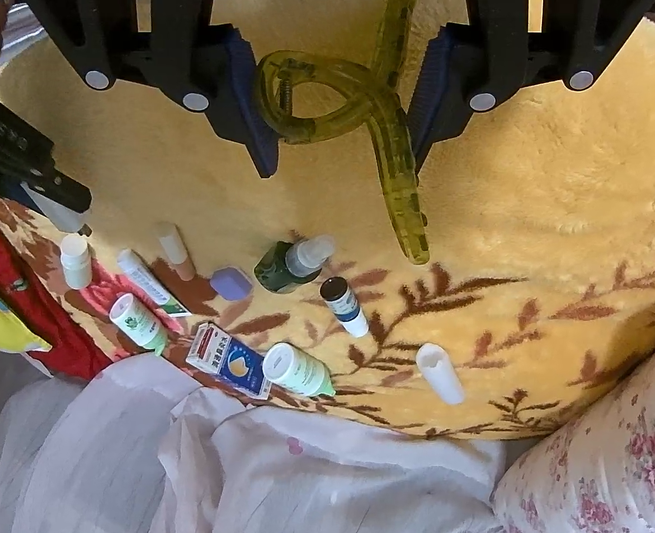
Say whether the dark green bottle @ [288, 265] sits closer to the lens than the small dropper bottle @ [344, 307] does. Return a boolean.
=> true
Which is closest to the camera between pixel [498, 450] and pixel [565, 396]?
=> pixel [565, 396]
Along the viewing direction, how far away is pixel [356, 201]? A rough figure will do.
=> approximately 180 mm
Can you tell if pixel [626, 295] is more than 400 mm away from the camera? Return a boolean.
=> false
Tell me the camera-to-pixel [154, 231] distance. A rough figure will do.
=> approximately 278 mm
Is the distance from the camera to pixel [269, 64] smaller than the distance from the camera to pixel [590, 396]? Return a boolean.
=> true
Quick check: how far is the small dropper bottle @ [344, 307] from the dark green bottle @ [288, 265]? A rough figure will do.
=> approximately 70 mm
